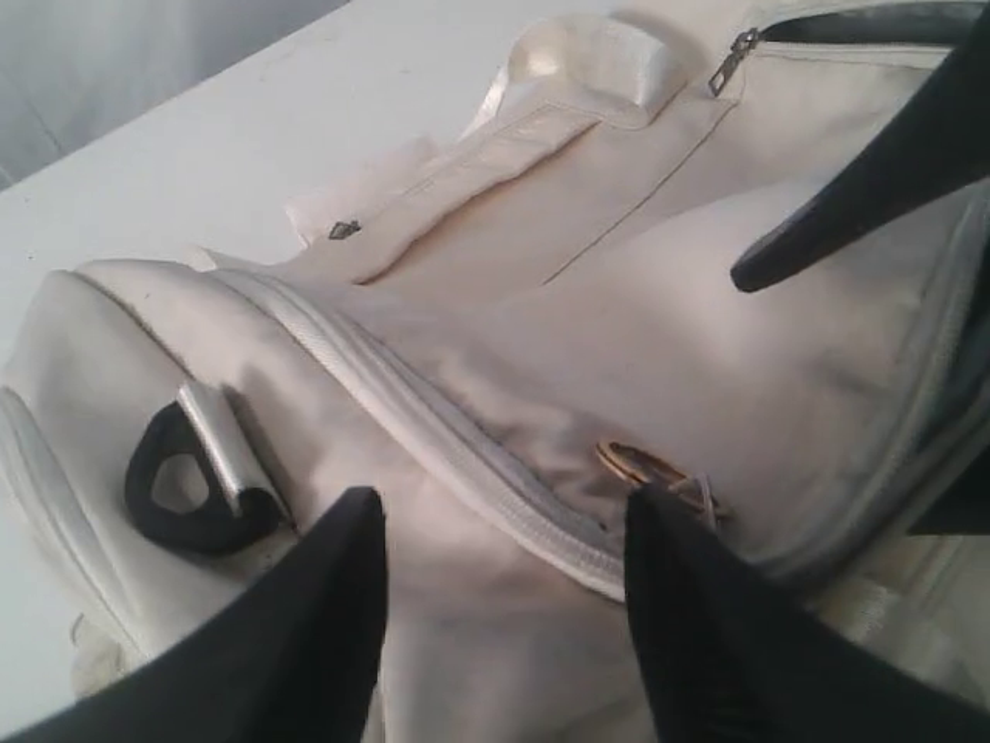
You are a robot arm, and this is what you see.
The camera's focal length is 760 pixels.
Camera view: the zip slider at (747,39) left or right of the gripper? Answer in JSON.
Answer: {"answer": "right"}
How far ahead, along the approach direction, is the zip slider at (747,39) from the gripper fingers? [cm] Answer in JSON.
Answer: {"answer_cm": 32.7}
